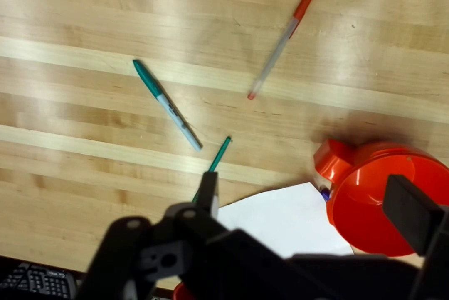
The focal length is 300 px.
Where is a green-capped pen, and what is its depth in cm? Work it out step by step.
Location: (145, 76)
Endpoints: (133, 59), (199, 151)
Size in pixels = √((199 - 133)² + (151 - 59)²) = 113 px
Physical size ≈ 14.6 cm
Depth = focal length × physical size / size in pixels = 300 × 14.6 / 113 = 38.8 cm
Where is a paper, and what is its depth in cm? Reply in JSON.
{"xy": [280, 215], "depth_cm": 45.9}
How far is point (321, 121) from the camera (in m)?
0.40
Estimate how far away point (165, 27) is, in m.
0.37
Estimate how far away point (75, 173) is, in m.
0.48
